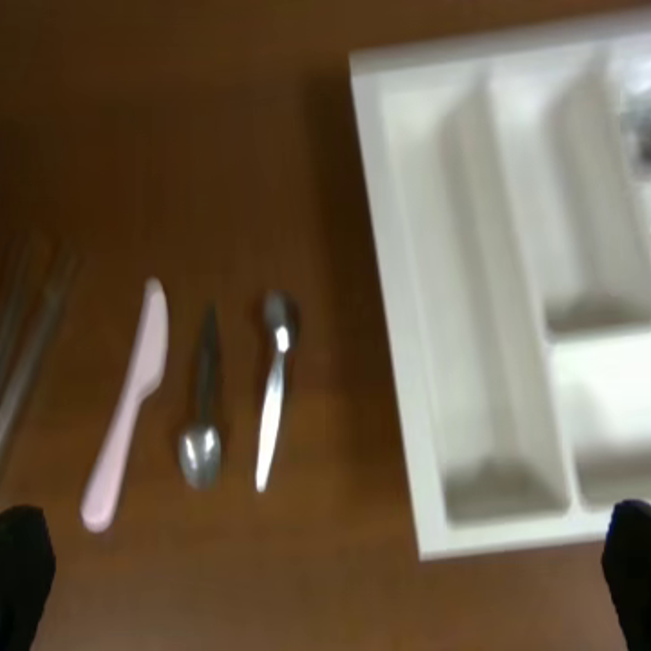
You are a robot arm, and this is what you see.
Q: how far ahead of the gripper tips is the spoon @ [199, 443] along its axis
In cm, please.
A: roughly 25.9 cm
Q: What's the lateral misalignment of the spoon @ [199, 443] relative to the jaws, in cm?
A: left 9.3 cm
